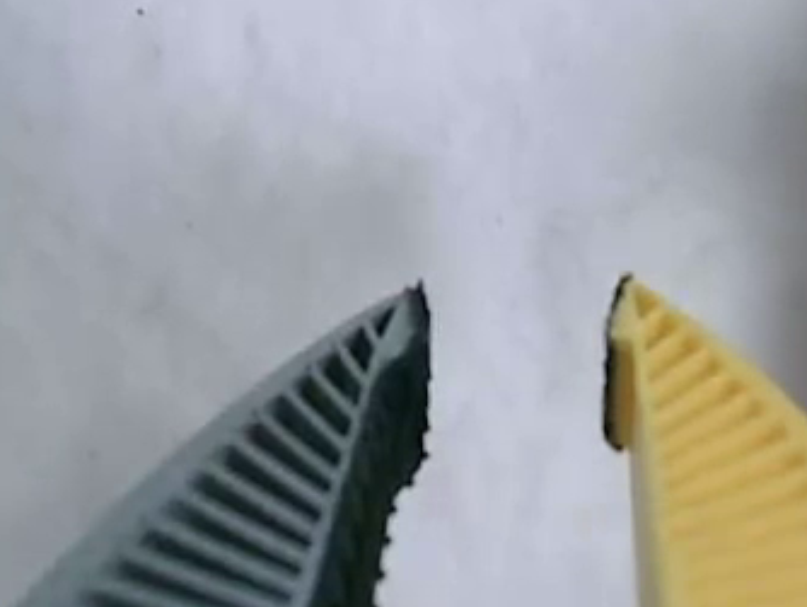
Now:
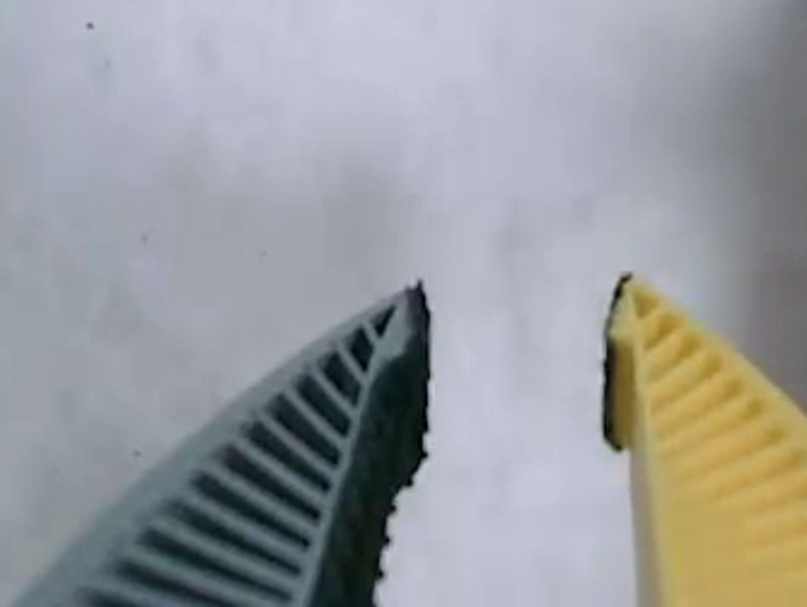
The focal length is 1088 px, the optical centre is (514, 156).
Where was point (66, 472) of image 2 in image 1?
[95, 458]
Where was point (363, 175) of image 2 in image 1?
[402, 171]
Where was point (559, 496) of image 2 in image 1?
[590, 502]
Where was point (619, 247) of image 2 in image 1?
[658, 253]
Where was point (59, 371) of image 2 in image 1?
[91, 356]
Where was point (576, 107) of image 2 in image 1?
[618, 111]
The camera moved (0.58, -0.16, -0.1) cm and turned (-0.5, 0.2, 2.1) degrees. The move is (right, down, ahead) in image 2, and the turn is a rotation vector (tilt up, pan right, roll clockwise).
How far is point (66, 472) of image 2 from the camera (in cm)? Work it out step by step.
Match in image 1: (95, 458)
Lens distortion: small
Corrected for the turn = (95, 458) rotated by (0.5, -0.2, -2.1) degrees = (103, 463)
Shift in x = 103 - 66 = 37 px
Pixels from centre = 103 - 514 = -411 px
Depth = (focal length · move right - pixels from centre · move ahead) / shift = (1088 · 0.58 - (-411) · (-0.1)) / 37 = (631.04 - 41.1) / 37 = 589.94 / 37 = 15.9 cm
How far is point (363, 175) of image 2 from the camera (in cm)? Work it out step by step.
Match in image 1: (402, 171)
Lens distortion: small
Corrected for the turn = (402, 171) rotated by (0.5, -0.2, -2.1) degrees = (399, 166)
Shift in x = 399 - 363 = 36 px
Pixels from centre = 399 - 514 = -115 px
Depth = (focal length · move right - pixels from centre · move ahead) / shift = (1088 · 0.58 - (-115) · (-0.1)) / 36 = (631.04 - 11.5) / 36 = 619.54 / 36 = 17.2 cm
